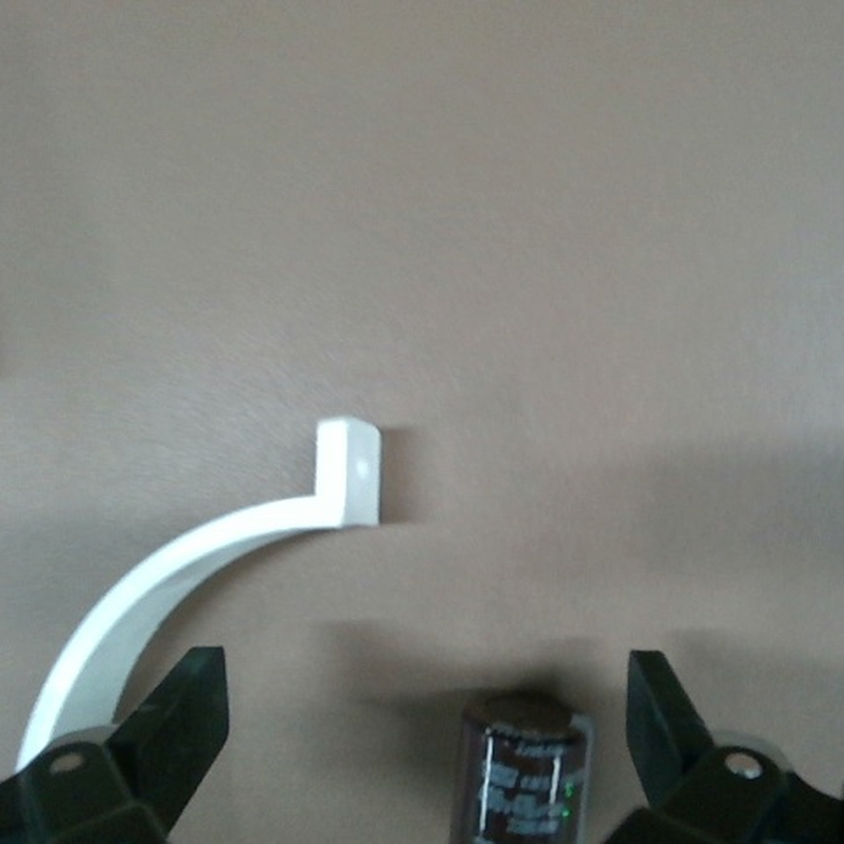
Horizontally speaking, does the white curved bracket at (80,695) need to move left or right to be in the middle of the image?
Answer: Right
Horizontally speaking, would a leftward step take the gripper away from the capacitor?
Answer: Yes
